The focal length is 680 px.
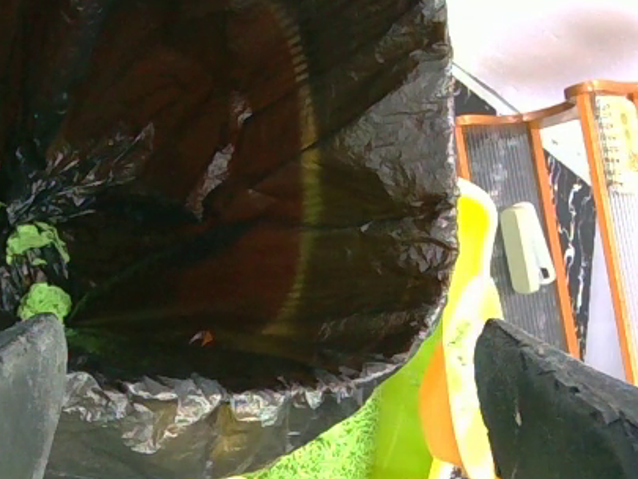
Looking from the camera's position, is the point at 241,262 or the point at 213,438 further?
the point at 241,262

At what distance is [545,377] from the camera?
0.368ft

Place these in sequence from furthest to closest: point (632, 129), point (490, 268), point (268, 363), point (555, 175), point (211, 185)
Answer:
point (555, 175) → point (490, 268) → point (632, 129) → point (211, 185) → point (268, 363)

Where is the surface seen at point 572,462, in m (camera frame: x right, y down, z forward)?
(0.037, 0.033, 0.102)

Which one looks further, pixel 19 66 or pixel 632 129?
pixel 632 129

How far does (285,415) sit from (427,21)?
8.05 inches

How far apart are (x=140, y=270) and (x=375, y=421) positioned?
311mm

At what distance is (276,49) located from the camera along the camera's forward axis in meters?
0.398

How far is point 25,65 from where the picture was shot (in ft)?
1.219

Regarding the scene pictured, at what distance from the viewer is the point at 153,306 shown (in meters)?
0.424

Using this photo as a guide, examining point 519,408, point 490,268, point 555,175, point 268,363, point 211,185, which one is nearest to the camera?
point 519,408

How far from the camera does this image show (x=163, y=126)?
47.1 centimetres

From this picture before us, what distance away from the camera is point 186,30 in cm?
40.6

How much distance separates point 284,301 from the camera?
0.364 meters

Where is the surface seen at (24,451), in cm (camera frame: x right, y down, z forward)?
(-5.4, 3.9, 12.1)

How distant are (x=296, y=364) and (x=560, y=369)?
175 millimetres

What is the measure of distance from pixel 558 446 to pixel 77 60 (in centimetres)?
33.4

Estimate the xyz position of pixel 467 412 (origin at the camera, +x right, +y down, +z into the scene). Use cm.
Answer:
(8.9, 10.5, 42.0)

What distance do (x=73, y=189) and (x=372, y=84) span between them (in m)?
0.236

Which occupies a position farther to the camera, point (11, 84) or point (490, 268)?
point (490, 268)

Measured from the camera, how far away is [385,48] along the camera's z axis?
1.149 feet

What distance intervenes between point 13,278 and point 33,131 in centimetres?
10.6

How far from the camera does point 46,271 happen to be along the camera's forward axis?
1.510ft
